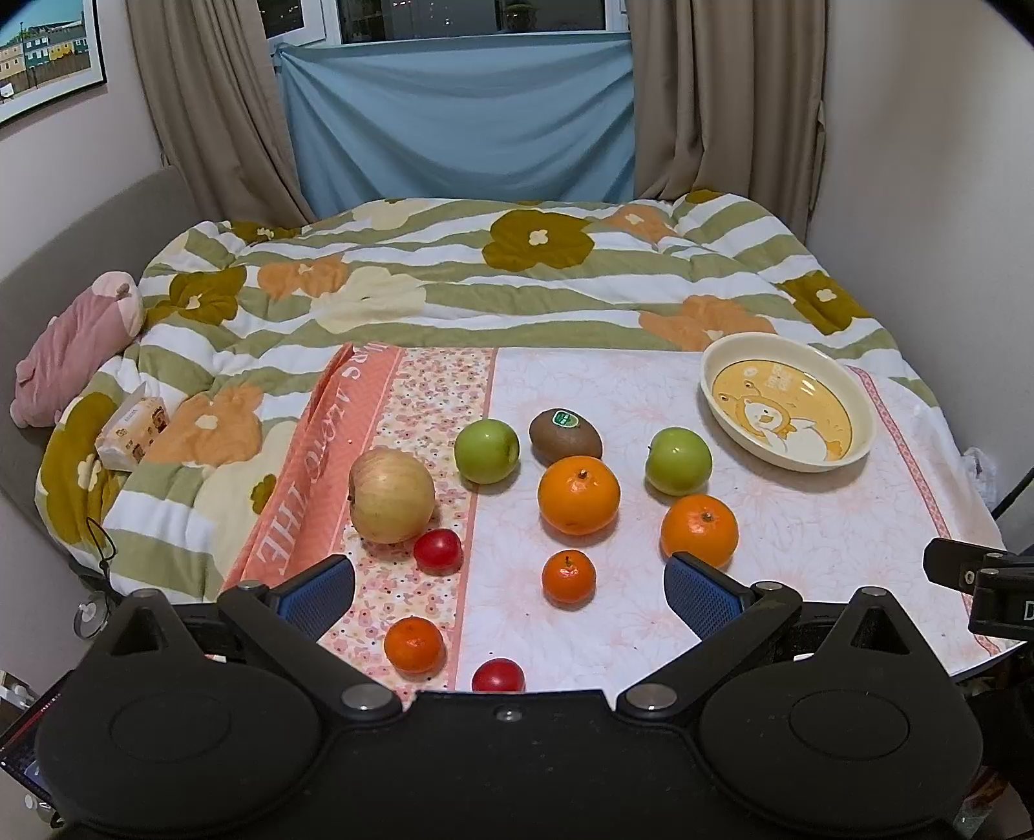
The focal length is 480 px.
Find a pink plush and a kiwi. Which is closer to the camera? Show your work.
Pink plush: pixel (113, 307), depth ≈ 73.1 cm
Kiwi: pixel (561, 433), depth ≈ 39.6 cm
Compare the depths: 39.6 < 73.1
Closer to the camera: kiwi
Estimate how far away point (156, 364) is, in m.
0.790
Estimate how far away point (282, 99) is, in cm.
118.0
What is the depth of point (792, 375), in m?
0.476
